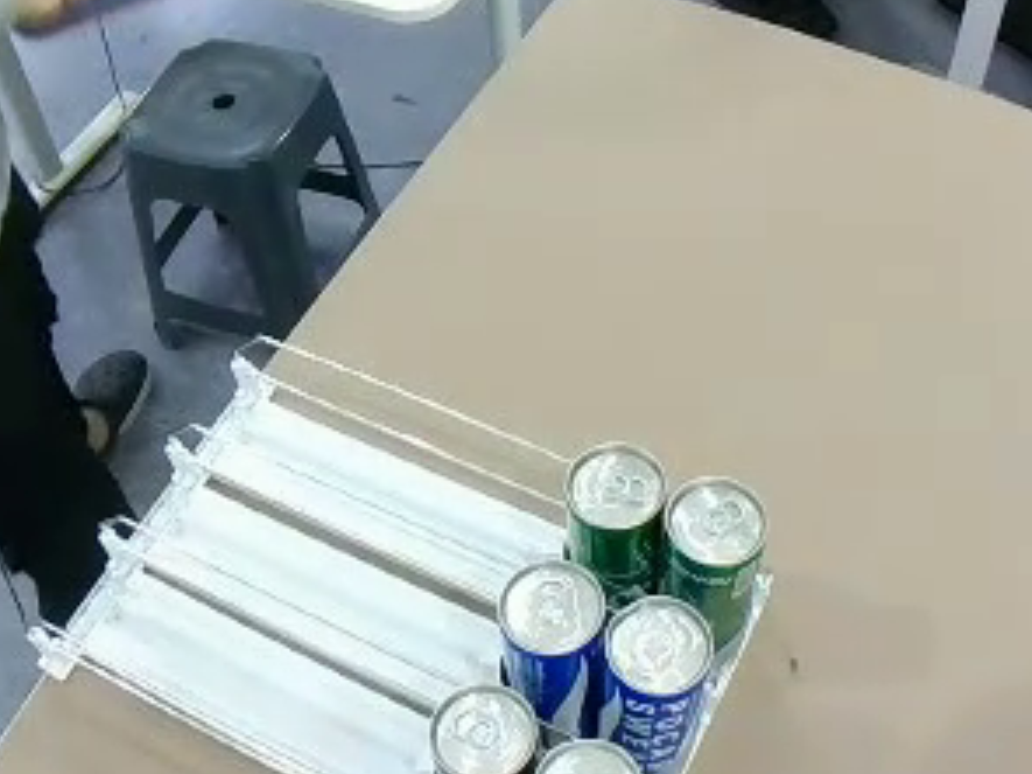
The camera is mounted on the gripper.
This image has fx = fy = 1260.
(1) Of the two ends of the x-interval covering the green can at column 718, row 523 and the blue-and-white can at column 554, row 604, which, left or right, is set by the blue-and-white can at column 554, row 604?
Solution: Left
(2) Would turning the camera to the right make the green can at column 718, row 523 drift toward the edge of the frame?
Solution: No
